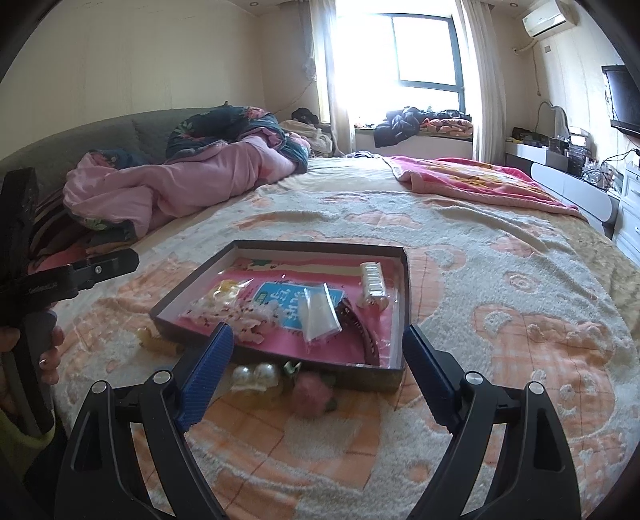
**Question:** At which pixel can you see the dark headband, and how far away, in cm? Not visible? Then just say 'null'.
**Answer:** [365, 334], 22.4 cm

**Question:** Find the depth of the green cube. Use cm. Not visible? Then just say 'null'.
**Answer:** null

